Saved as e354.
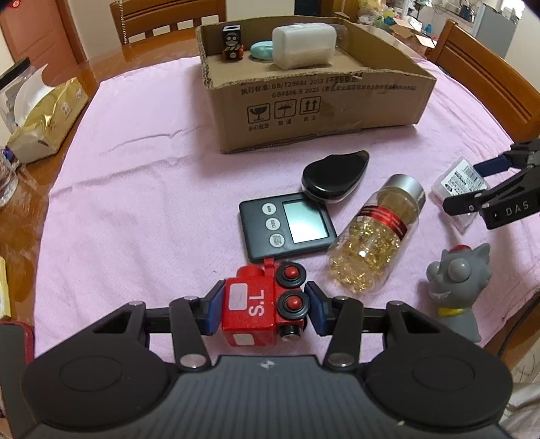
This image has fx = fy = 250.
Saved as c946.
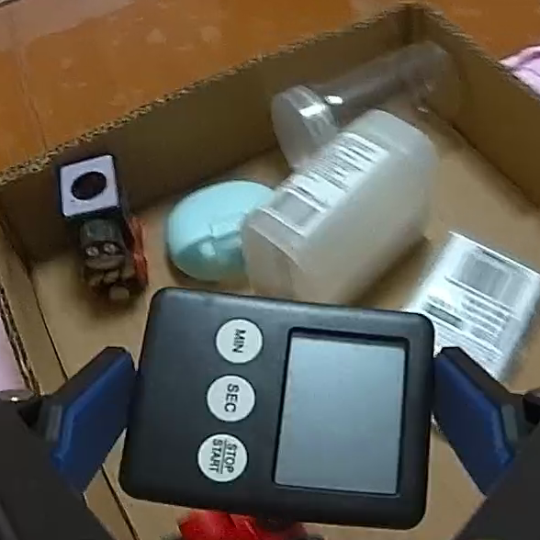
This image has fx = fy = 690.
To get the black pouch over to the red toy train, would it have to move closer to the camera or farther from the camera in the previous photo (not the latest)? closer
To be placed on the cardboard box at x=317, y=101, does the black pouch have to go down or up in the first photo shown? up
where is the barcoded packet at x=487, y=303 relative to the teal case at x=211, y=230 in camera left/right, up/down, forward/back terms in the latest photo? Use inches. right: 4.7 inches, down: 1.2 inches and back: 1.0 inches
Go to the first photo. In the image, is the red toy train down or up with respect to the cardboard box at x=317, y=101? down
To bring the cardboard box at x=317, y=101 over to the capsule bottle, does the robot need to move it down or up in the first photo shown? down
